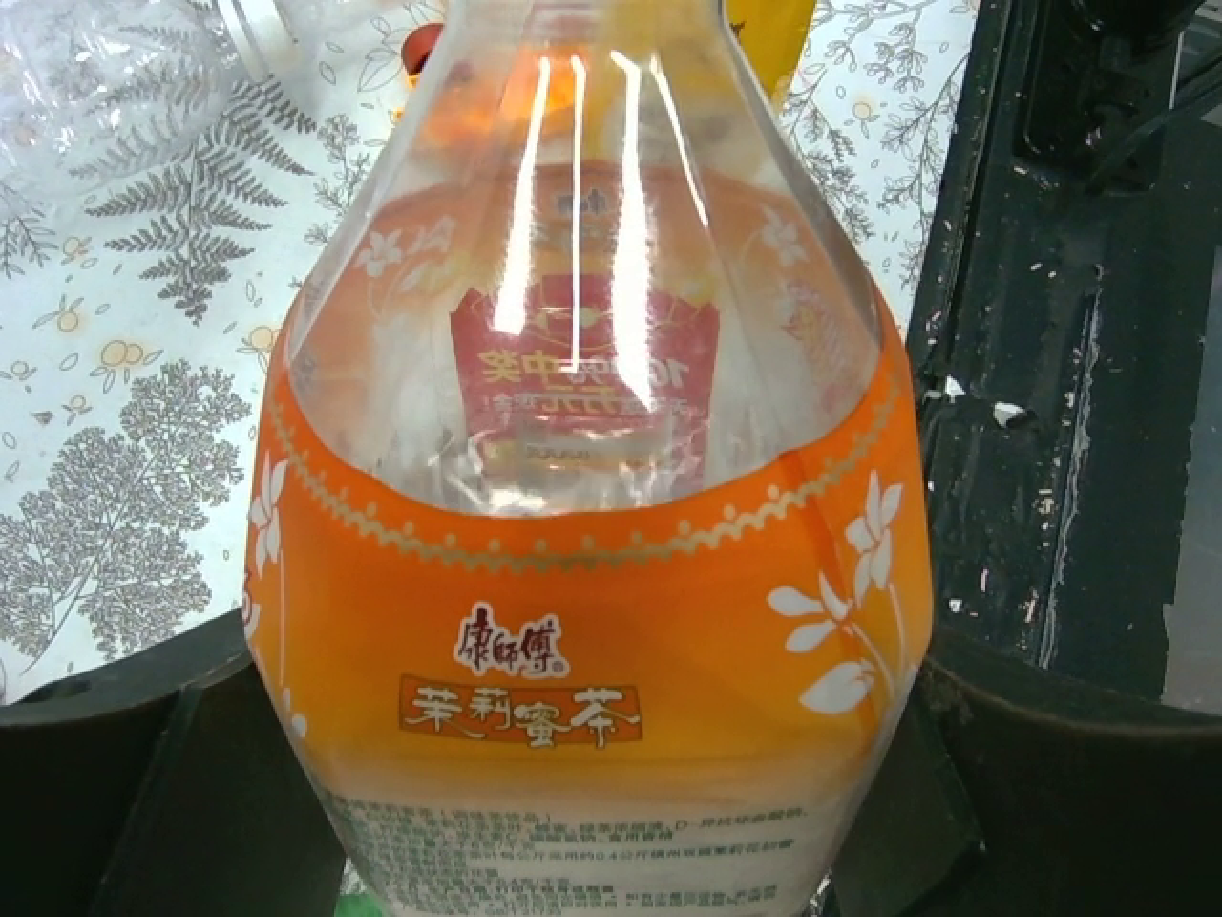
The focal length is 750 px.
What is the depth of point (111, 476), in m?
0.300
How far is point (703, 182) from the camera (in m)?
0.072
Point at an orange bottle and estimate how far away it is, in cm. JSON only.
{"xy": [587, 562], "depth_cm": 6.1}
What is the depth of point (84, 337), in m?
0.309
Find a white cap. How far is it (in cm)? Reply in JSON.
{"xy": [264, 42], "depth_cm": 29.6}
